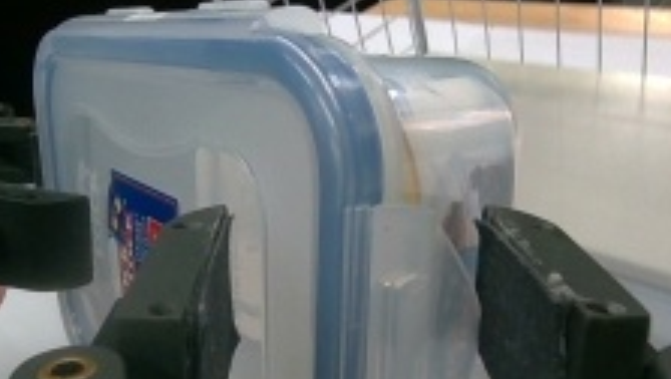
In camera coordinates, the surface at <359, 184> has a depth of 8.7 centimetres.
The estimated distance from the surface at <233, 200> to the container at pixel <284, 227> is 1.8 centimetres.
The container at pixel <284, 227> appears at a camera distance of 9.7 centimetres.
